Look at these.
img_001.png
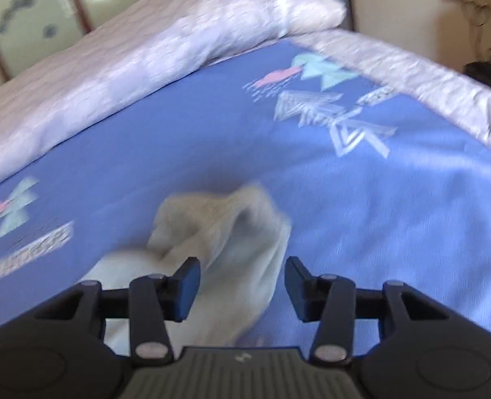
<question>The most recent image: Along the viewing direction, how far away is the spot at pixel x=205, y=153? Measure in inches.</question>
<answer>Roughly 16.0 in</answer>
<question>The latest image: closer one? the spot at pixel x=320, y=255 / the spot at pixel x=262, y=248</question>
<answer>The spot at pixel x=262, y=248</answer>
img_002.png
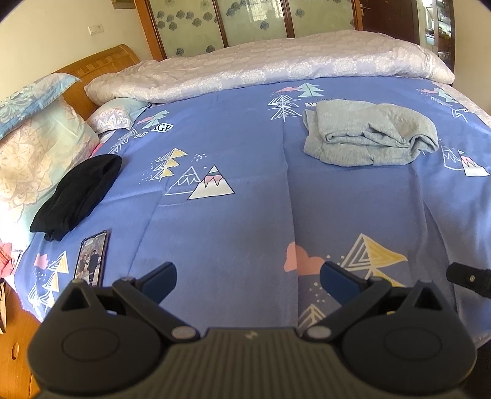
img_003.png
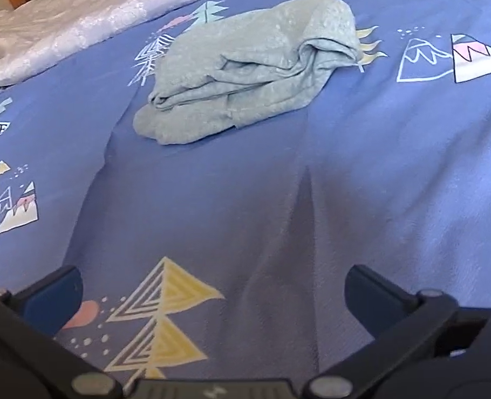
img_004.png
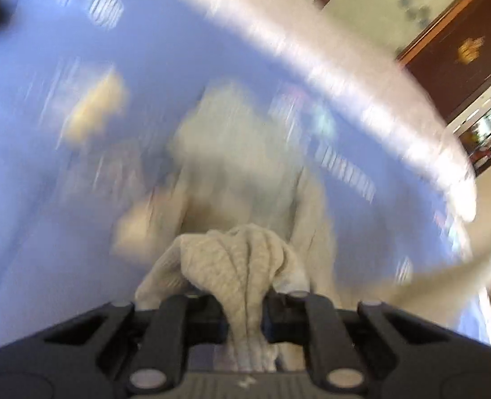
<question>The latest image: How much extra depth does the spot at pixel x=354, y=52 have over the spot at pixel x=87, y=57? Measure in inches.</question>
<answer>Roughly 29.3 in</answer>
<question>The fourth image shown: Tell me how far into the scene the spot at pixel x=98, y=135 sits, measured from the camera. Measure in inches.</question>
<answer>Roughly 12.3 in</answer>
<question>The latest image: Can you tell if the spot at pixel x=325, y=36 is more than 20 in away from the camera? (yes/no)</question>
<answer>Yes</answer>
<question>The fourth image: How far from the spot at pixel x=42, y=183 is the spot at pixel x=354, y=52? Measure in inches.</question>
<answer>Roughly 46.0 in</answer>
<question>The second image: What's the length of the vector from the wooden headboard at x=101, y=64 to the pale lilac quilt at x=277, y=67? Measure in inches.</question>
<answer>Roughly 48.1 in</answer>
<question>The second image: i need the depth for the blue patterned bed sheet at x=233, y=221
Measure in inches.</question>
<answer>Roughly 13.8 in</answer>
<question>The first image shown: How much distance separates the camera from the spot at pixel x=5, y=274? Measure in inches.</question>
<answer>Roughly 12.8 in</answer>
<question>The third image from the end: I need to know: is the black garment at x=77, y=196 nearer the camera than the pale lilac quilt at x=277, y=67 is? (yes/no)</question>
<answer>Yes</answer>
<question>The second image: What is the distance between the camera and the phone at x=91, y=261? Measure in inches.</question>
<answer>Roughly 13.2 in</answer>
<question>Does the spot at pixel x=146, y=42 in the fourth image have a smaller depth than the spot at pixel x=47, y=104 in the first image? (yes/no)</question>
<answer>Yes</answer>
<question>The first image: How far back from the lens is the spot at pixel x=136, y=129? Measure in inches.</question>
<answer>Roughly 20.1 in</answer>
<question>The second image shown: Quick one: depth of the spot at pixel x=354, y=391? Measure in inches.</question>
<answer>Roughly 1.4 in</answer>
